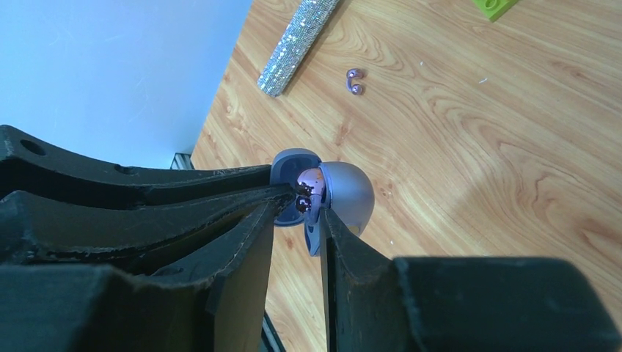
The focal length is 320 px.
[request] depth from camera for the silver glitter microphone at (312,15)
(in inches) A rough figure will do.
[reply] Its depth is about 15 inches.
